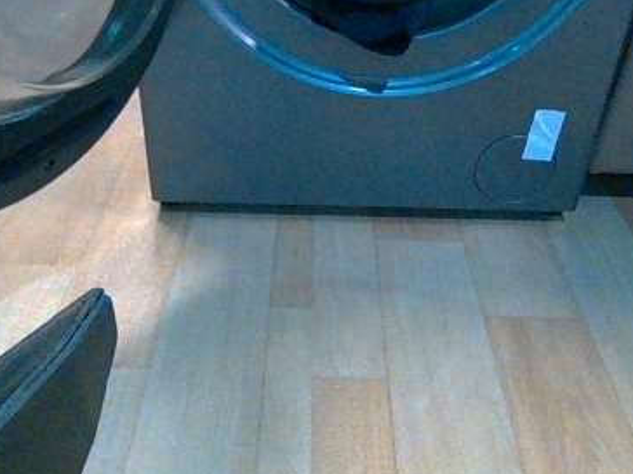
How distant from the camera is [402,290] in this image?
931mm

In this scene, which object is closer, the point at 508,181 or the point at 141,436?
the point at 141,436

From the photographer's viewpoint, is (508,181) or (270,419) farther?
(508,181)

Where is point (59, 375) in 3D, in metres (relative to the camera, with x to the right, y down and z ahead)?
(-0.031, 0.017, 0.085)

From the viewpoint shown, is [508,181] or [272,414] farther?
[508,181]

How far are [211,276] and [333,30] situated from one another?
35.9cm

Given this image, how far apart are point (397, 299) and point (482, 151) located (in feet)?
0.80

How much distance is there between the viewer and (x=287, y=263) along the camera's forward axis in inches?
37.82

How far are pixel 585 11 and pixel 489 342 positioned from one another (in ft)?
1.41

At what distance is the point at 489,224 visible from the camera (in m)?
1.05

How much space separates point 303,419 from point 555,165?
0.52m

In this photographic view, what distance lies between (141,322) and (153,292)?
0.176 feet

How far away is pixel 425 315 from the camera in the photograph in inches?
35.41

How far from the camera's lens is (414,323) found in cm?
88.4

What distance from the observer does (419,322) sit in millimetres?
888

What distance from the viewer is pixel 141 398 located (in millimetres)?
773

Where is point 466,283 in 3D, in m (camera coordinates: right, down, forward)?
(0.204, 0.063, 0.947)

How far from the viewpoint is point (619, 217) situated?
1.09 m

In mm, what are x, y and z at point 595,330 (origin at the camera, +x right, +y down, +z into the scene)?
(358, 119, 893)

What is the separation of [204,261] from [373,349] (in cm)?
26.7

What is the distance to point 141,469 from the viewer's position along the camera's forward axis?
70.4 centimetres
